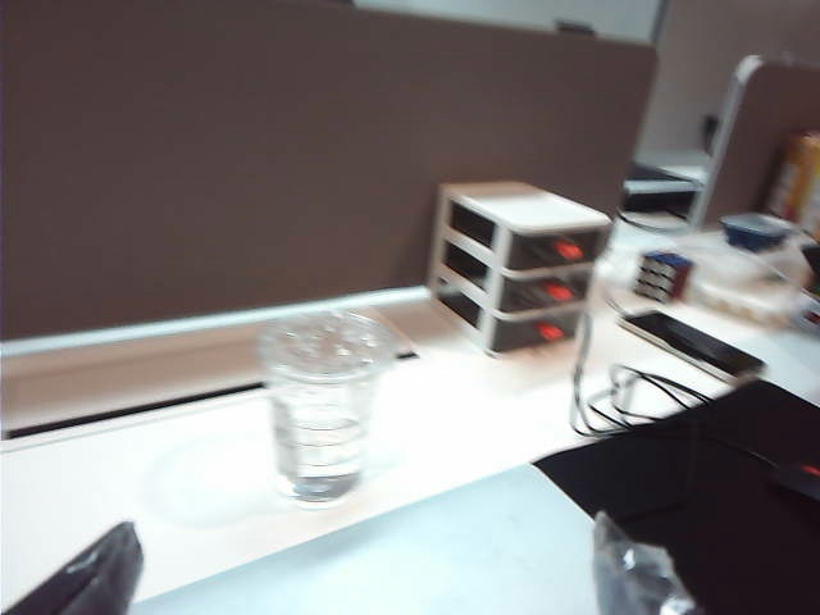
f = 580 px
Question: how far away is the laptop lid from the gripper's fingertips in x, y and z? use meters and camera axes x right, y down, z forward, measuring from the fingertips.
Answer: (0.012, 0.114, 0.270)

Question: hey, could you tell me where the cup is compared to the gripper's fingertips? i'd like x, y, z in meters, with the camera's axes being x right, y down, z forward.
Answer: (-0.054, 0.022, 0.275)

